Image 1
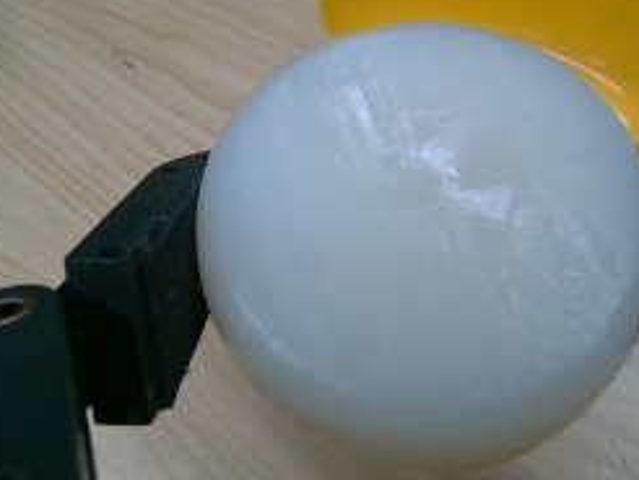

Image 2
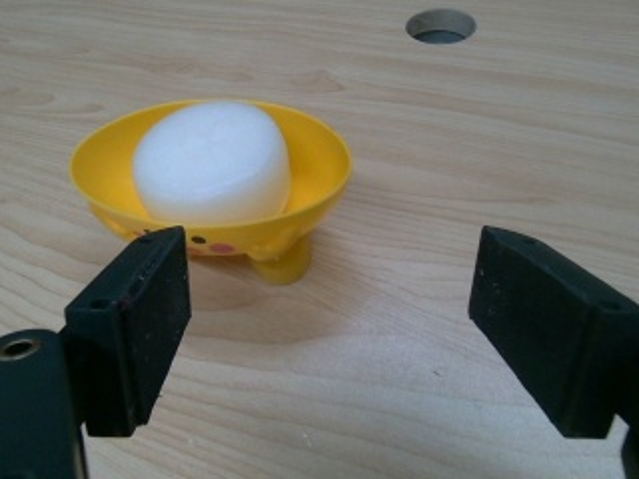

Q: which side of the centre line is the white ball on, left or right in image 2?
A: left
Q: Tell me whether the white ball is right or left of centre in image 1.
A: right
